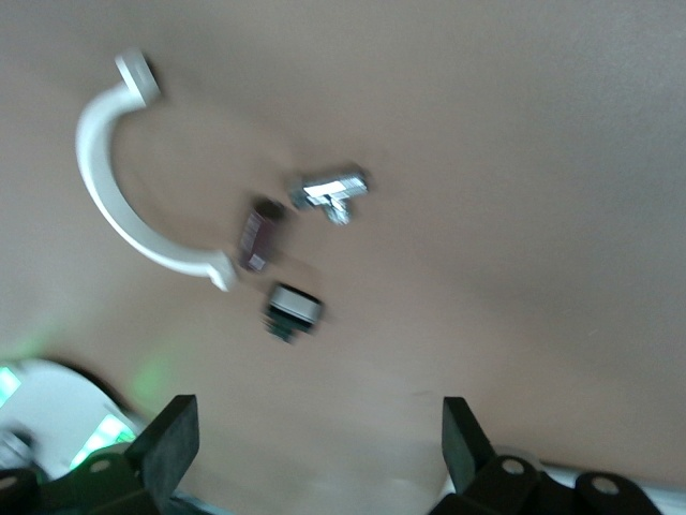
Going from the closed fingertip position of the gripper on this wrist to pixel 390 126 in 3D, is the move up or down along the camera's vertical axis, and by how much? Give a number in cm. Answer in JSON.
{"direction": "up", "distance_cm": 16.1}

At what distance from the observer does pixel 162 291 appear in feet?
1.45

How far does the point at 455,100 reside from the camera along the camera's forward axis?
0.28 metres

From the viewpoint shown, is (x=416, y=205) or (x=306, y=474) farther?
(x=306, y=474)

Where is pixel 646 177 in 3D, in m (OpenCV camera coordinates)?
(0.213, -0.060, 0.292)

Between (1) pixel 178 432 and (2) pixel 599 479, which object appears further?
(1) pixel 178 432

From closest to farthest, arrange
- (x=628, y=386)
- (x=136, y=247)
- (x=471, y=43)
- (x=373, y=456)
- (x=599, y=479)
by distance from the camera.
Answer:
(x=599, y=479) < (x=471, y=43) < (x=136, y=247) < (x=628, y=386) < (x=373, y=456)

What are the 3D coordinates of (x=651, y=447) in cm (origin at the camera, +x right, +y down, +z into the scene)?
(33.8, 20.6, 45.7)

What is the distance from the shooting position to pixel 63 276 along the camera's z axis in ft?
1.49

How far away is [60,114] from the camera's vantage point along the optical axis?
1.116 feet

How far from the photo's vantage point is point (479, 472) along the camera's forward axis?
10.9cm

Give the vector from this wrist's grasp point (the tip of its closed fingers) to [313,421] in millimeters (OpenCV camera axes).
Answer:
(-32, 142, 368)

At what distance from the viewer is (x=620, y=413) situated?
1.423 feet

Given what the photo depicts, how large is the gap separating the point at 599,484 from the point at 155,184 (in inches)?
14.60

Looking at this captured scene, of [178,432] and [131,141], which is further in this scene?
[131,141]

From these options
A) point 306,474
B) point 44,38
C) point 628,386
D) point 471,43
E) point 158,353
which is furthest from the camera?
point 306,474

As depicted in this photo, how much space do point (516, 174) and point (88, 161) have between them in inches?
13.27

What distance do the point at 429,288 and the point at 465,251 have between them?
0.164 ft

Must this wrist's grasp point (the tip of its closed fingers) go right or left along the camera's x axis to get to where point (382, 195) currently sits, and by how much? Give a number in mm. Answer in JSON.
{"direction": "right", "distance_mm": 39}

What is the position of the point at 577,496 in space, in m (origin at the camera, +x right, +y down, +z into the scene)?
(0.054, 0.055, 0.097)

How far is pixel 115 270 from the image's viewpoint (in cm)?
43.6

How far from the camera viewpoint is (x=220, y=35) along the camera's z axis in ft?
0.94

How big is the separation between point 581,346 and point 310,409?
315 mm

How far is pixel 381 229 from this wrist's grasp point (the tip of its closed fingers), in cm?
21.2

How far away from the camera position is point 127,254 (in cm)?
42.0

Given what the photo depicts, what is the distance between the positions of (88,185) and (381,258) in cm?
25.6

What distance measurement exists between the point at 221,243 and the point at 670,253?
37.7 cm
